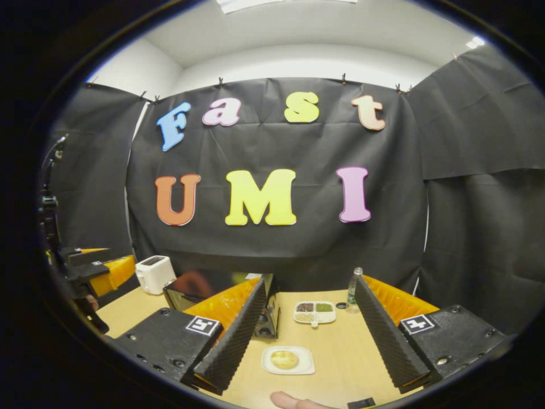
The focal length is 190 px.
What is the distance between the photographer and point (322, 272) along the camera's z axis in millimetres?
840

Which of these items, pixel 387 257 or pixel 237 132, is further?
pixel 237 132

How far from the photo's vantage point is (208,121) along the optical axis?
3.252ft

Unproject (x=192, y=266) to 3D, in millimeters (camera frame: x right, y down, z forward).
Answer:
(-484, 396, 944)

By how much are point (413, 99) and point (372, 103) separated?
31.0cm

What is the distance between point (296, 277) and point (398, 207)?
689 millimetres

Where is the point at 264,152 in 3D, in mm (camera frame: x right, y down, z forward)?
(-49, -317, 953)

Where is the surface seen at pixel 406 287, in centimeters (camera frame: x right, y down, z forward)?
(75.5, 55.9, 74.8)

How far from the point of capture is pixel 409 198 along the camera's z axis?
784 mm

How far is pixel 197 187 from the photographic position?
0.976 m

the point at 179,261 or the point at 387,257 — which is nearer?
the point at 387,257

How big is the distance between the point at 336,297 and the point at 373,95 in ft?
4.497

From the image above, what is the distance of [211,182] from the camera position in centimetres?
97.0

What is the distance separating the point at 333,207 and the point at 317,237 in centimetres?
18.6

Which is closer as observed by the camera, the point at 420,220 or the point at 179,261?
the point at 420,220

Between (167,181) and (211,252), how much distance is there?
1.822ft

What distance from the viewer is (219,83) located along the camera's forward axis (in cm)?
99.4

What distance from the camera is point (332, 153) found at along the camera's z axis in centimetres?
88.7

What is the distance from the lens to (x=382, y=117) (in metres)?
0.847

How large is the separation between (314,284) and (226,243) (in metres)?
0.520

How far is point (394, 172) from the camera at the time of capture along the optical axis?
32.24 inches
